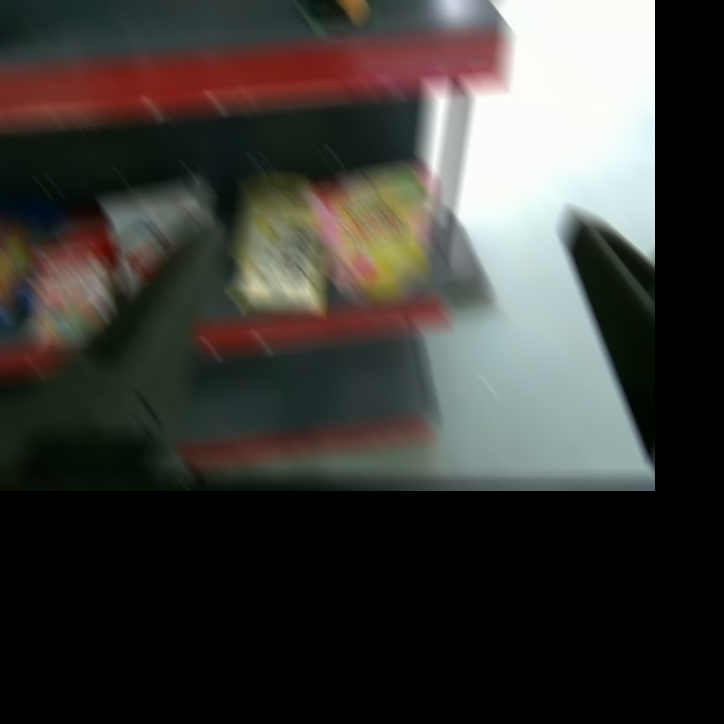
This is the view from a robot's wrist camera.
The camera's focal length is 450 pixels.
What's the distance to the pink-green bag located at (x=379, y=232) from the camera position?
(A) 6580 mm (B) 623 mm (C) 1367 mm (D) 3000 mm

(B) 623 mm

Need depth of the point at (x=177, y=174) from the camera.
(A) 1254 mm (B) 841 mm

(B) 841 mm

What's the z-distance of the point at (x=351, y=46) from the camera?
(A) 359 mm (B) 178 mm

(A) 359 mm

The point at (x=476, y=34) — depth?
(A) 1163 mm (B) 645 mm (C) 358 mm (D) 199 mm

(C) 358 mm

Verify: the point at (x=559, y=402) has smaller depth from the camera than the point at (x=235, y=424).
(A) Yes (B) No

(B) No

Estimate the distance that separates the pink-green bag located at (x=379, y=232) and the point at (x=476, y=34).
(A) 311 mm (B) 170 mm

(A) 311 mm

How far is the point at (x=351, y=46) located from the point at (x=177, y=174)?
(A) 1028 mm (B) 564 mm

(B) 564 mm

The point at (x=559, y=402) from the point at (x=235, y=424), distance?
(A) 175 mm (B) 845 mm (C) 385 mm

(B) 845 mm

